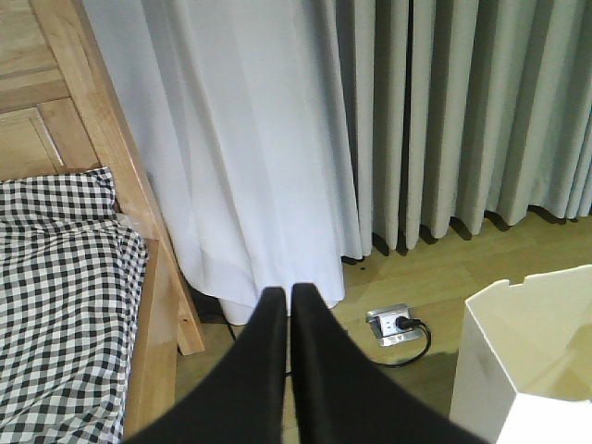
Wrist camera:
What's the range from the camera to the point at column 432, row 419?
Approximately 0.064 m.
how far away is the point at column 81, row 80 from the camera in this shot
The depth is 0.823 m.
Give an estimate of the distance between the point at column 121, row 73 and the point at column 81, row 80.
I get 0.139 m.
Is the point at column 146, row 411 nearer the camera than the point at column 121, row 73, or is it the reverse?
The point at column 146, row 411, it seems.
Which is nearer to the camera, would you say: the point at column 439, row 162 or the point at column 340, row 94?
Looks like the point at column 340, row 94.
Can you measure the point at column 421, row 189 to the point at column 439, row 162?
That's roughly 0.091 m.
